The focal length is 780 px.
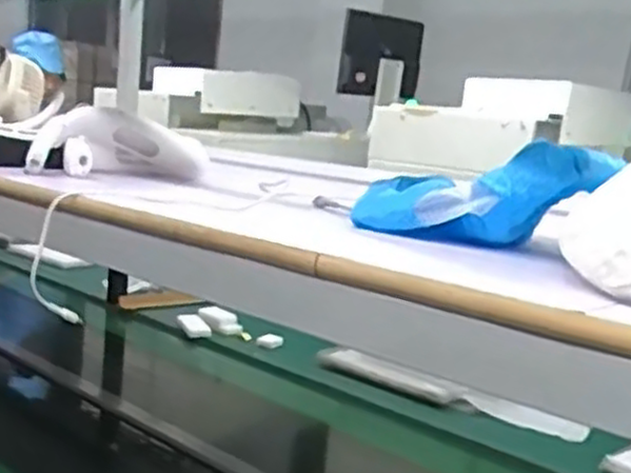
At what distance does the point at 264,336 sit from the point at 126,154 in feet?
3.400

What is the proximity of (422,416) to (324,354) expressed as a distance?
0.884 ft

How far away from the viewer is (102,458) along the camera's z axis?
2.214m

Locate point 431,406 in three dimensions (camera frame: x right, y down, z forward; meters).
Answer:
(0.250, 0.381, 1.747)

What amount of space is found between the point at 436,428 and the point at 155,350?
2.333 ft

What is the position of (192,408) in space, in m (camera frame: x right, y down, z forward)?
(-0.343, 0.471, 2.071)

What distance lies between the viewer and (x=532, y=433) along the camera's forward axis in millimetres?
1640

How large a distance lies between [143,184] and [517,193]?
0.524 meters

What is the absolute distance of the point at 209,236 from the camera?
0.595 m

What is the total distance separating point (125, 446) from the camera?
221.9 centimetres

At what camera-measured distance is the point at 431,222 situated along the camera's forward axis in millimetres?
678

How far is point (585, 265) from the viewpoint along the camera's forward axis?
50.5 centimetres

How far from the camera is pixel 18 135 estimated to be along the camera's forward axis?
907mm

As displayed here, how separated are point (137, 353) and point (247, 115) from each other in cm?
118.8

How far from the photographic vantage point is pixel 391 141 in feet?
6.620

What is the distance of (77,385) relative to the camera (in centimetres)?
160.6

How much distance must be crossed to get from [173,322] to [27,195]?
4.485 feet

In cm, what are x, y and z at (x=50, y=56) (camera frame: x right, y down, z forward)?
(-93.1, -62.3, 268.6)
